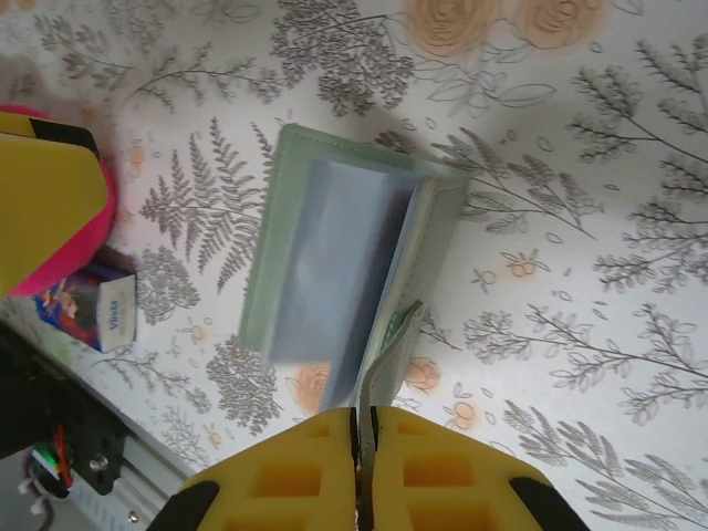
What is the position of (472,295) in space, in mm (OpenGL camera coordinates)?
(51, -14, -190)

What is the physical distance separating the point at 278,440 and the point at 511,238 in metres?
0.136

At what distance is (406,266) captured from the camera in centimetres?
13.8

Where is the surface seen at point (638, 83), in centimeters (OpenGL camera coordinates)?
(10.0, 6.4, -15.1)

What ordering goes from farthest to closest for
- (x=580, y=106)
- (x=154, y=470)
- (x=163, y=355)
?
1. (x=154, y=470)
2. (x=163, y=355)
3. (x=580, y=106)

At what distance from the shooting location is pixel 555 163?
0.548 ft

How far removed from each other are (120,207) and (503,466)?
303 mm

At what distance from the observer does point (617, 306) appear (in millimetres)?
164

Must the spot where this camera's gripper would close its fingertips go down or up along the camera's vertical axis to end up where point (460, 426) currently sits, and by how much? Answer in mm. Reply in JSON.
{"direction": "down", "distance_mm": 40}

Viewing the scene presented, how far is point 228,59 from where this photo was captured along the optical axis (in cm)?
23.3

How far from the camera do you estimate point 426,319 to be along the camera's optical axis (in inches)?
7.94

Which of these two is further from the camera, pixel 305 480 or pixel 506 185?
pixel 506 185

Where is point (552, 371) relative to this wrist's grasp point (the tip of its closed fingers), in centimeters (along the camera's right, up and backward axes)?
(8.0, -0.9, -8.6)

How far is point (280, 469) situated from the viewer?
0.229 ft

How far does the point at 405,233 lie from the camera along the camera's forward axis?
0.136 metres

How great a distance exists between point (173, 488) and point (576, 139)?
0.340m

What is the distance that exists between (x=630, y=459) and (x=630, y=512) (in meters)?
0.023

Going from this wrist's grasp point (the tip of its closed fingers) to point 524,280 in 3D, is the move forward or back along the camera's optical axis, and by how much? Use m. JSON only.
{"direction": "forward", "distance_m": 0.085}

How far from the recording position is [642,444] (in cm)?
16.7

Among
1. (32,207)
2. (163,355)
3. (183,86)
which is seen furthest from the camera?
(163,355)

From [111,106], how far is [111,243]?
9.3cm

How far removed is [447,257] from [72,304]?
0.252 meters

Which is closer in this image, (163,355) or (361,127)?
(361,127)

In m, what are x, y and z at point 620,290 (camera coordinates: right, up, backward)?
(0.100, -0.010, -0.163)

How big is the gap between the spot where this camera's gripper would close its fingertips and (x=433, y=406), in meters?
0.123

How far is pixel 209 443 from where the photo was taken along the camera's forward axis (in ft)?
0.946

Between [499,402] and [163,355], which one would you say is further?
[163,355]
